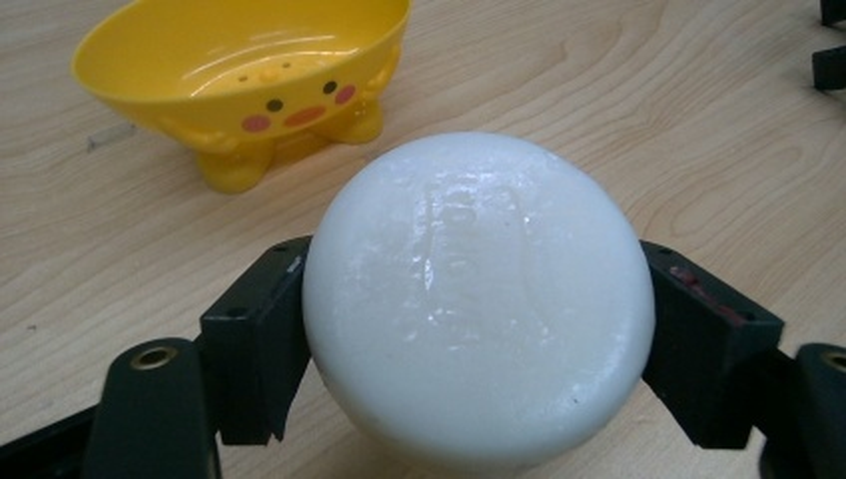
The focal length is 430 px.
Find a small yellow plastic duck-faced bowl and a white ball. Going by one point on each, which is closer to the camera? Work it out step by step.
Small yellow plastic duck-faced bowl: at (238, 74), depth ≈ 19.2 cm
White ball: at (477, 288), depth ≈ 7.1 cm
Depths: 7.1 < 19.2
Closer to the camera: white ball
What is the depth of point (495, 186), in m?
0.079
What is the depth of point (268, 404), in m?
0.069
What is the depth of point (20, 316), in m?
0.155
